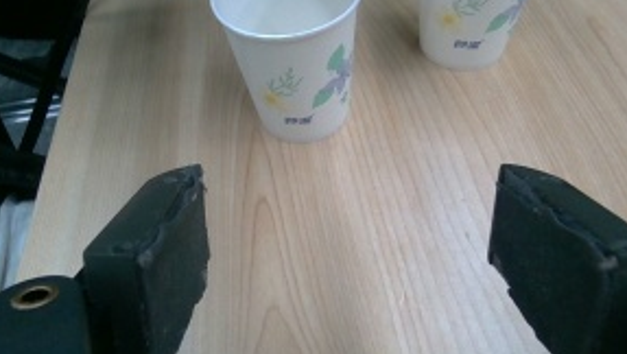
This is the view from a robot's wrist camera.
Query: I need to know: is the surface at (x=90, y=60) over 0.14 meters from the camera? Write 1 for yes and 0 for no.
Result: 1
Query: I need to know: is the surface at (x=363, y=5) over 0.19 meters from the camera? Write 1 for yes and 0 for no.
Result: 1
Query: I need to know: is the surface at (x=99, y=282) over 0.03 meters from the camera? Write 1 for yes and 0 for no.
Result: 1
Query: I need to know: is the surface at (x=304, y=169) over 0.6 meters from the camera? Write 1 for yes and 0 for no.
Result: 0
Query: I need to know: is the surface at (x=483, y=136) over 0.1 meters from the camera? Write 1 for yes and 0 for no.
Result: 1
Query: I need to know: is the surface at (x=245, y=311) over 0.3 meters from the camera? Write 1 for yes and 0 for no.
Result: 0
